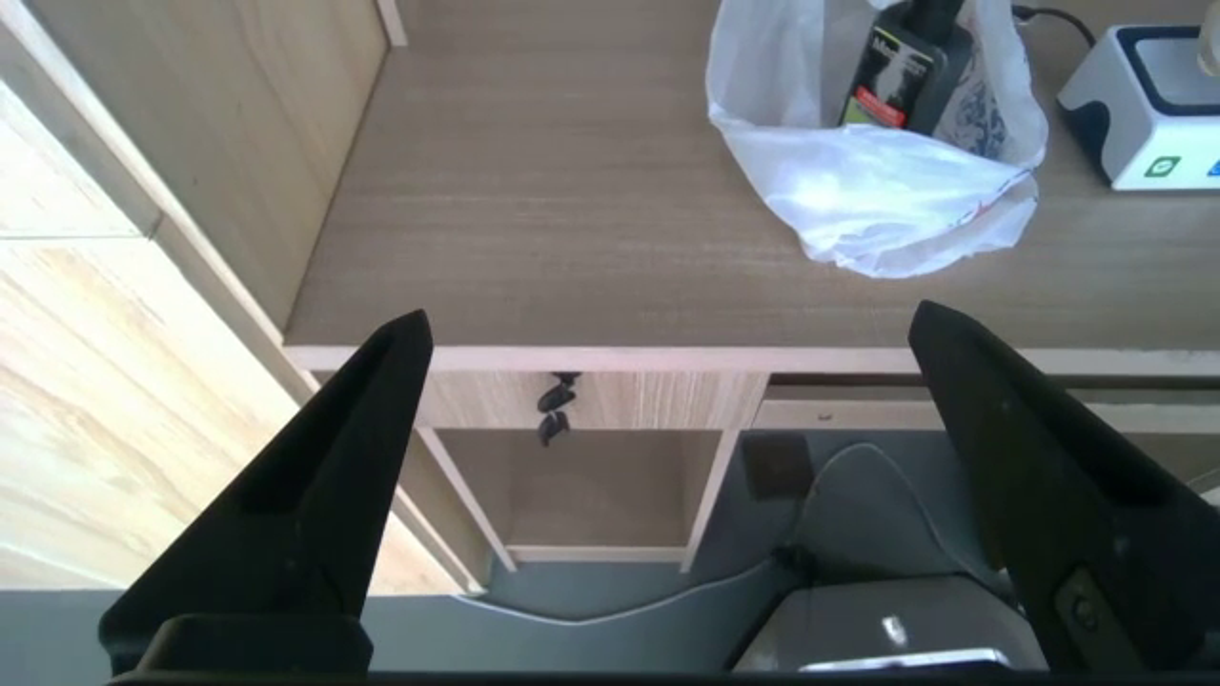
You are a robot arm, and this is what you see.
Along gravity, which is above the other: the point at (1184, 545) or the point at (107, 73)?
the point at (1184, 545)
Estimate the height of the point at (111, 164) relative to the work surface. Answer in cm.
13.8 cm
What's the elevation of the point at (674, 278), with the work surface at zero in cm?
0.0 cm
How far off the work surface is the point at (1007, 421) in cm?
23.4 cm
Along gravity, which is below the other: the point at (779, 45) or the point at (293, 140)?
the point at (779, 45)
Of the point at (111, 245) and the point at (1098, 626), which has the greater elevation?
the point at (1098, 626)
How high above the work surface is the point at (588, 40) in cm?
0.0 cm
